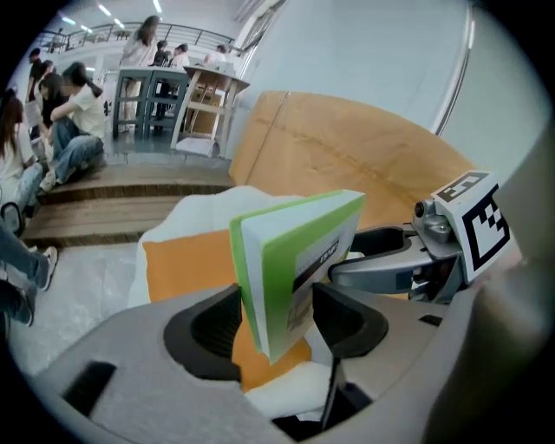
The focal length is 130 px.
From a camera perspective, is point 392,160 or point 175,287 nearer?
point 175,287

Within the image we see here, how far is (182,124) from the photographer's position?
1379 mm

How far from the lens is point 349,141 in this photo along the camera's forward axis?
43.7cm

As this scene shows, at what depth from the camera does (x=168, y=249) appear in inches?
12.23

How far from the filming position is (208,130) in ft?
5.66

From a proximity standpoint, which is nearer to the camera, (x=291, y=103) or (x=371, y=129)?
(x=371, y=129)

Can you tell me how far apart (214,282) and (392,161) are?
67.1cm

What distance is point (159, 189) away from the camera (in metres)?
0.70

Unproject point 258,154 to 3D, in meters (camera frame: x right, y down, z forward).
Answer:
(-0.128, -0.461, 0.854)

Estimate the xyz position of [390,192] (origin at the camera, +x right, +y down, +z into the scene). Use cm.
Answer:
(38.8, -9.5, 36.0)

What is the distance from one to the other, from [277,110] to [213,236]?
84.9 centimetres

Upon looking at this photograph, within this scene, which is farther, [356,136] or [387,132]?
[356,136]

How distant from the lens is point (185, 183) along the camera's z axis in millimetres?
806

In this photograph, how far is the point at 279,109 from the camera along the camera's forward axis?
2.262 ft

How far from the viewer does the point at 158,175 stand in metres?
0.73

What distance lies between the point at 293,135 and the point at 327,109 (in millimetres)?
222

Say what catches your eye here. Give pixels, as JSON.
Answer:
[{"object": "book", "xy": [298, 259]}]

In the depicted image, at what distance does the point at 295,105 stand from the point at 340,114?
1.012ft
